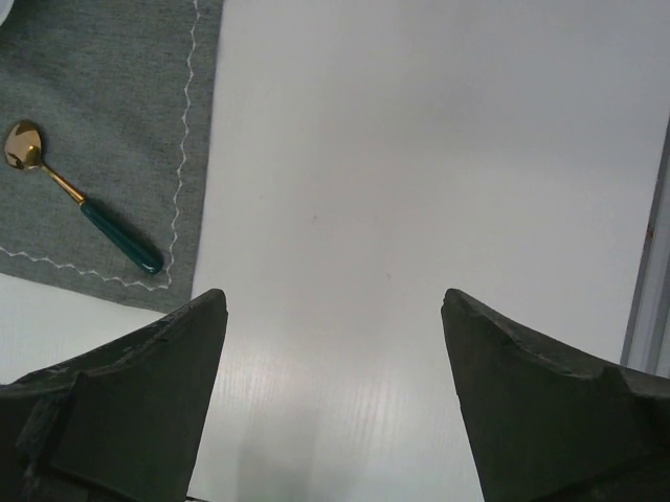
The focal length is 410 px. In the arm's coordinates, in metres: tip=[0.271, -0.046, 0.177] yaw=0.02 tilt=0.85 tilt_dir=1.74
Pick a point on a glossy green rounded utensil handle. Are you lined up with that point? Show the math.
Glossy green rounded utensil handle: pixel (144, 258)
Going straight down, the gripper lands at: (370, 260)
Error right in the picture ≈ -0.183 m
Error up in the picture ≈ 0.000 m
Picture right, in the arm's axes = (cos(yaw), sin(yaw)) = (cos(0.02), sin(0.02)) = (1.000, 0.020)
Picture up, in the arm's axes = (-sin(yaw), cos(yaw)) = (-0.020, 1.000)
Move = error right × picture right + error up × picture up = -0.183 × (1.000, 0.020) + 0.000 × (-0.020, 1.000) = (-0.183, -0.004) m
Target = tip + move = (0.271, -0.046) + (-0.183, -0.004) = (0.088, -0.050) m
Distance to move = √((-0.183)² + (-0.004)²) = 0.183 m
Lined up (within 0.02 m)? 0.183 ≥ 0.02, so no
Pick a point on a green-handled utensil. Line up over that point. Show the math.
Green-handled utensil: pixel (22, 145)
Going straight down, the gripper lands at: (370, 260)
Error right in the picture ≈ -0.298 m
Error up in the picture ≈ 0.095 m
Picture right, in the arm's axes = (cos(yaw), sin(yaw)) = (cos(0.02), sin(0.02)) = (1.000, 0.020)
Picture up, in the arm's axes = (-sin(yaw), cos(yaw)) = (-0.020, 1.000)
Move = error right × picture right + error up × picture up = -0.298 × (1.000, 0.020) + 0.095 × (-0.020, 1.000) = (-0.300, 0.089) m
Target = tip + move = (0.271, -0.046) + (-0.300, 0.089) = (-0.029, 0.043) m
Distance to move = √((-0.300)² + 0.089²) = 0.313 m
Lined up to begin with (within 0.02 m)? 0.313 ≥ 0.02, so no
